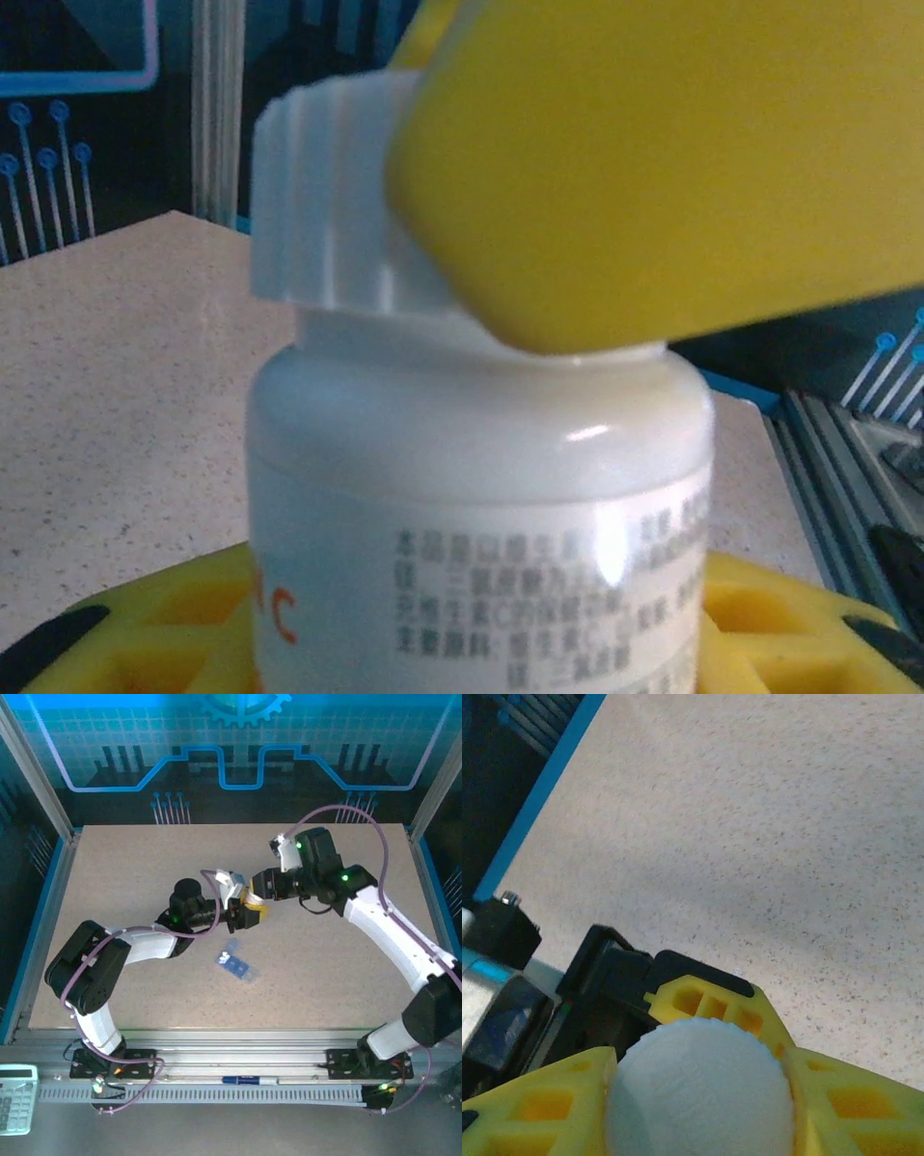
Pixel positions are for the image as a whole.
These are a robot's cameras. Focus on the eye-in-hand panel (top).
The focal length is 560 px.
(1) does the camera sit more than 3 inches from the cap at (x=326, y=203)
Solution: no
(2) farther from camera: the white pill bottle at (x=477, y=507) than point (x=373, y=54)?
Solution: no
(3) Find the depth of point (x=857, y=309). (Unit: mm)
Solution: 576 millimeters
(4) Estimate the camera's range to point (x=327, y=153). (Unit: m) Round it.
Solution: 0.05 meters
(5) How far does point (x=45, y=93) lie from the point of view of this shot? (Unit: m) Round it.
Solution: 0.48 meters
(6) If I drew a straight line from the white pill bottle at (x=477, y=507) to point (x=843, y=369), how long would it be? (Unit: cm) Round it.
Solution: 70 centimeters
